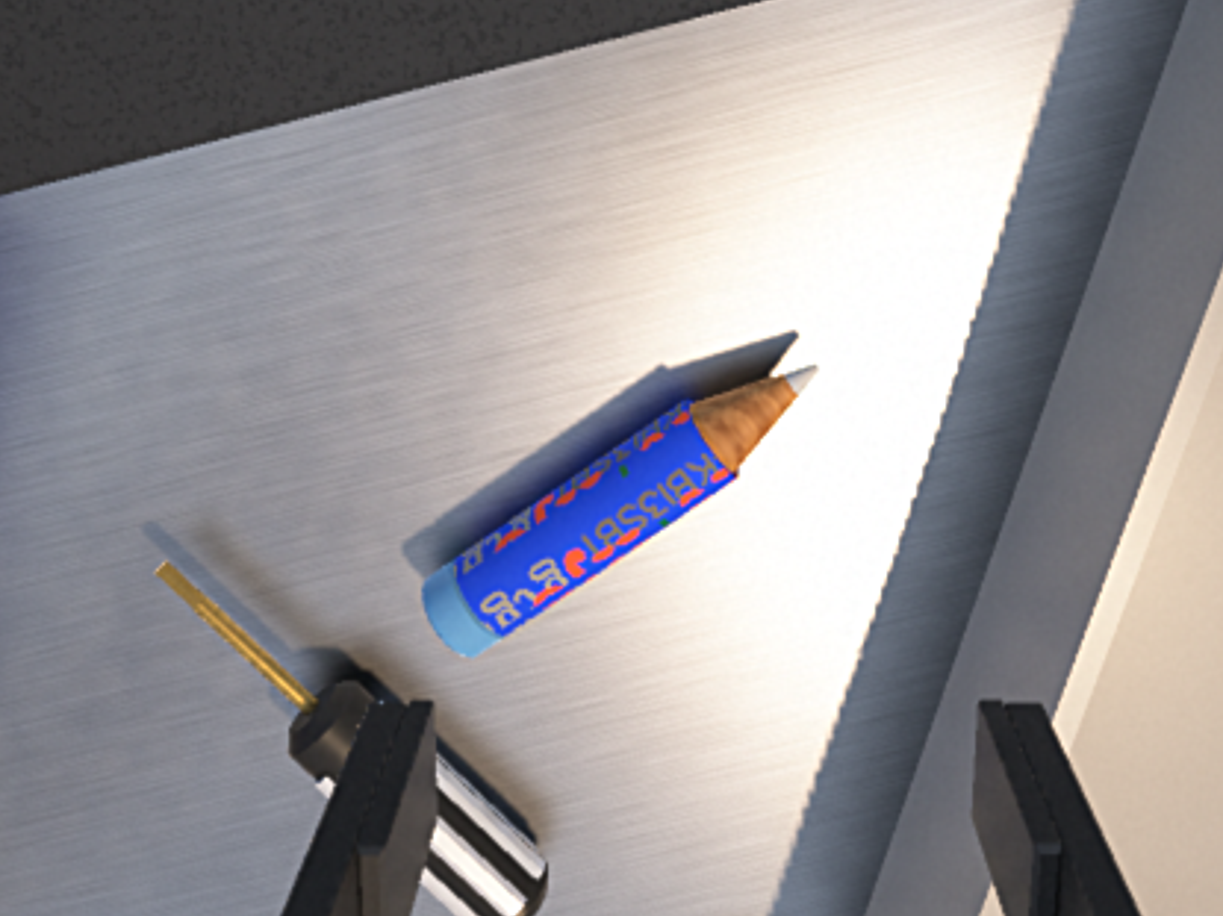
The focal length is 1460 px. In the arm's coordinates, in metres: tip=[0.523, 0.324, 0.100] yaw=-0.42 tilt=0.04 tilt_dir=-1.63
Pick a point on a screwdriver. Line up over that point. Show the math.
Screwdriver: pixel (470, 832)
Spot straight below the gripper: (686, 320)
Error right in the image ~ -0.041 m
Error up in the image ~ -0.099 m
Image right, in the arm's axes = (cos(yaw), sin(yaw)) = (cos(-0.42), sin(-0.42)) = (0.913, -0.408)
Image up, in the arm's axes = (-sin(yaw), cos(yaw)) = (0.408, 0.913)
Move = error right * image right + error up * image up = -0.041 * (0.913, -0.408) + (-0.099) * (0.408, 0.913) = (-0.078, -0.074) m
Target = tip + move = (0.523, 0.324) + (-0.078, -0.074) = (0.445, 0.250) m
Length of the move = sqrt((-0.078)**2 + (-0.074)**2) = 0.108 m
Lined up already (within 0.02 m)? 0.108 >= 0.02, so no
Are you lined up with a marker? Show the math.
Marker: pixel (605, 513)
Spot straight below the gripper: (686, 320)
Error right in the image ~ -0.014 m
Error up in the image ~ -0.032 m
Image right, in the arm's axes = (cos(yaw), sin(yaw)) = (cos(-0.42), sin(-0.42)) = (0.913, -0.408)
Image up, in the arm's axes = (-sin(yaw), cos(yaw)) = (0.408, 0.913)
Move = error right * image right + error up * image up = -0.014 * (0.913, -0.408) + (-0.032) * (0.408, 0.913) = (-0.026, -0.024) m
Target = tip + move = (0.523, 0.324) + (-0.026, -0.024) = (0.497, 0.300) m
Length of the move = sqrt((-0.026)**2 + (-0.024)**2) = 0.035 m
Lined up (within 0.02 m)? 0.035 >= 0.02, so no
